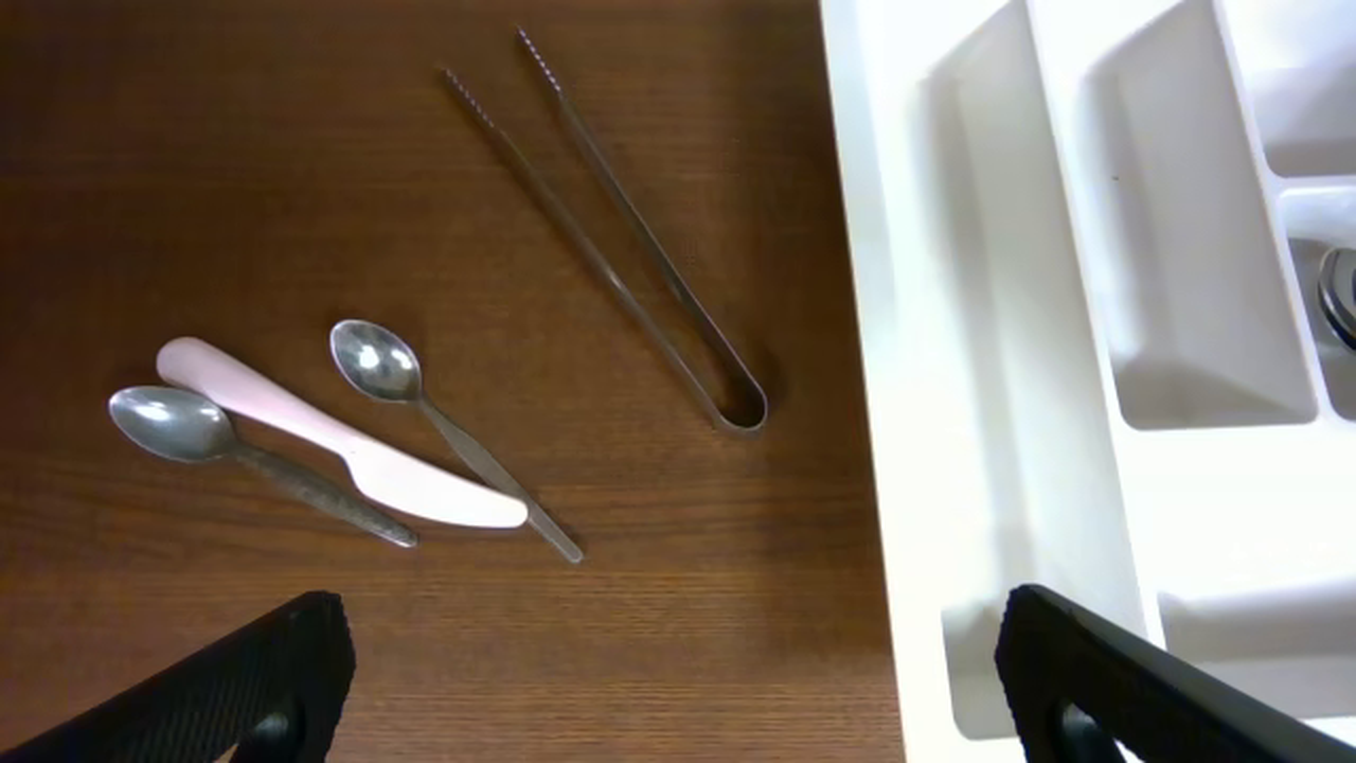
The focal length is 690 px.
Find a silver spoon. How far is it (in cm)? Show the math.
Pixel: (373, 357)
Edges: (337, 323), (577, 563)
Size in pixels = √((577 - 337)² + (563 - 323)²) = 339 px
Physical size ≈ 14.0 cm
Distance = focal length × physical size / size in pixels = 690 × 14.0 / 339 = 28.5 cm
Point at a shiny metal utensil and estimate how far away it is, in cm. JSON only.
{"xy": [742, 420], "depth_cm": 29.9}
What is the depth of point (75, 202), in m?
0.314
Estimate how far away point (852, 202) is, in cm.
27.3
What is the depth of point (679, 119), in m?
0.332
